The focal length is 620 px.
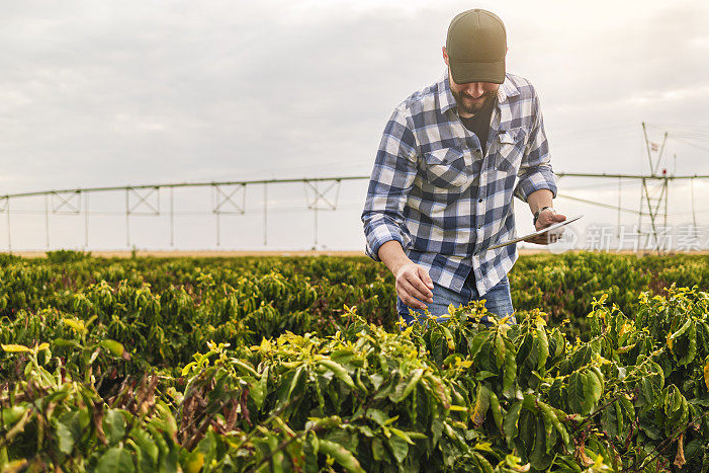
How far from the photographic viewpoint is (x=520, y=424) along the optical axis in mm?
2430

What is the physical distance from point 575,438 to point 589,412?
19 centimetres

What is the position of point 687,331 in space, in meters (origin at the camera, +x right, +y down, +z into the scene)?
(1.86, 0.53, 3.43)

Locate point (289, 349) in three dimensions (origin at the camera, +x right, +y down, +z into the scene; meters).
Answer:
(-0.23, 0.41, 2.24)

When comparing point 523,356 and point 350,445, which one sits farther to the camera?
point 523,356

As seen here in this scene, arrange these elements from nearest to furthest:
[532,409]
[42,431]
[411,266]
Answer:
1. [42,431]
2. [532,409]
3. [411,266]

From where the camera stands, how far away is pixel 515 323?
2622 mm

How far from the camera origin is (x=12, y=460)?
1.62 m

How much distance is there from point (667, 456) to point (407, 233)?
194cm

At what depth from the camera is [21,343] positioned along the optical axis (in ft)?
17.3

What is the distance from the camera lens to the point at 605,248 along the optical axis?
561 inches

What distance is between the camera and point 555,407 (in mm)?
2507

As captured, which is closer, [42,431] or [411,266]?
[42,431]

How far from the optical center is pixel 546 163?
4.22 m

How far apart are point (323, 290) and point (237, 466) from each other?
16.8 ft

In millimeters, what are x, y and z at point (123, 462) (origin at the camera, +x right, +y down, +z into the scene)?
(-541, 529, 1466)

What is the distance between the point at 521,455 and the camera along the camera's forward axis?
2.41m

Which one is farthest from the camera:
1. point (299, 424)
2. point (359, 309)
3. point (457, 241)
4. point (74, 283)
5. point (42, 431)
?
point (74, 283)

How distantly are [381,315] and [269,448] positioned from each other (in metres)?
5.15

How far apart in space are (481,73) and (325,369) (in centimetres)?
198

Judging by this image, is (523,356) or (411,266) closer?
(523,356)

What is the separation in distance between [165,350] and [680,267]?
28.2ft

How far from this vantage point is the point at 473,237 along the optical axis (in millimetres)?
3738
